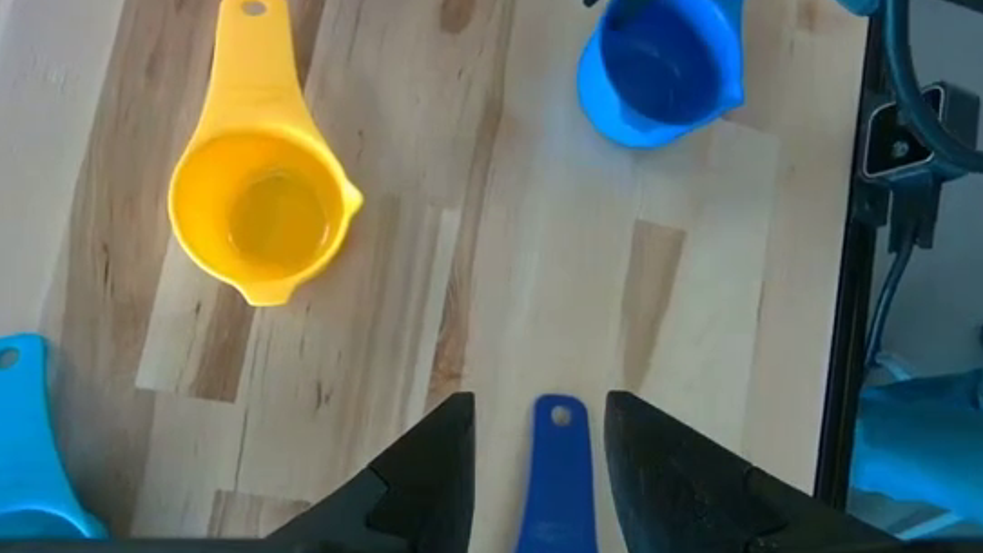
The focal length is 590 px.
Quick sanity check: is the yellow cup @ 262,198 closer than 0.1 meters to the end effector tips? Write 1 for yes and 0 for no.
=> 0
